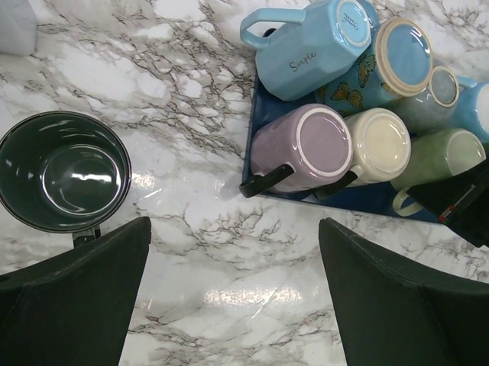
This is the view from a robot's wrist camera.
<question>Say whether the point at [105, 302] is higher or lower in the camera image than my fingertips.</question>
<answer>lower</answer>
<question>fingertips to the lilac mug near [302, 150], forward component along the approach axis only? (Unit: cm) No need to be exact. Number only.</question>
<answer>13</answer>
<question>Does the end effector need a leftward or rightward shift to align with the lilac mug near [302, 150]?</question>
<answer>right</answer>
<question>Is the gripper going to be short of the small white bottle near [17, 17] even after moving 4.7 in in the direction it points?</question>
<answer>yes</answer>
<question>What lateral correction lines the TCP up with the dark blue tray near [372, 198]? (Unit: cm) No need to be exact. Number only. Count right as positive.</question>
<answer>19</answer>
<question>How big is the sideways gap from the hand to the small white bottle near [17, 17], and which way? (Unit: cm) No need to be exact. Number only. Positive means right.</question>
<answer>-19</answer>
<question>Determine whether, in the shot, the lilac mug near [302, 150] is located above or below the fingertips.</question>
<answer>above</answer>
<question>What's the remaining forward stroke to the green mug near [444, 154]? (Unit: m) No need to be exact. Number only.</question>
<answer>0.17</answer>
